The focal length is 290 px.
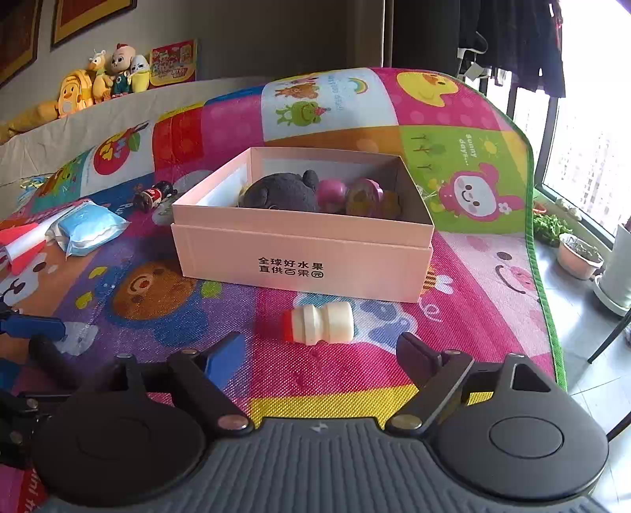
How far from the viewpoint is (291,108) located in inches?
15.63

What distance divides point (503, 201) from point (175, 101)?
112.7cm

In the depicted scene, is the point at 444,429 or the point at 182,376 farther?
the point at 182,376

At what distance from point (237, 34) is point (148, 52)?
17.93 inches

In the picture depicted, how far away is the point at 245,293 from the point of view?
8.95 inches

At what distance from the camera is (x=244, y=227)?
204mm

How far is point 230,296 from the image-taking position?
22.4 centimetres

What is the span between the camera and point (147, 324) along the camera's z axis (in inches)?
7.55

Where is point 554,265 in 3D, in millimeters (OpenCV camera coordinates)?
(1411, -15, 1359)

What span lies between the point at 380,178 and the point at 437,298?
0.190 m

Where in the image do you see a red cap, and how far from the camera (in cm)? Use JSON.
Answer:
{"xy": [288, 326], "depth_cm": 18.0}

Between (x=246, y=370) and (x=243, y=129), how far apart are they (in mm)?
365

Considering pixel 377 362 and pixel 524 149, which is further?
pixel 524 149

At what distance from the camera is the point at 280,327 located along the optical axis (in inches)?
7.91

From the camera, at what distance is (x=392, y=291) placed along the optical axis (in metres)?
0.220

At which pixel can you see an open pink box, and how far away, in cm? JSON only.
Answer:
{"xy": [299, 260], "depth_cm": 21.3}

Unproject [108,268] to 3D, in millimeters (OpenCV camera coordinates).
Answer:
(-215, 1, 244)

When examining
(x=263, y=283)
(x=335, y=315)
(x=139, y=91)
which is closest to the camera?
(x=335, y=315)

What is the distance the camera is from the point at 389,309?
0.721ft

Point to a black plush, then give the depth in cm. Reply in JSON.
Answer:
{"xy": [284, 193], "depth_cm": 23.0}
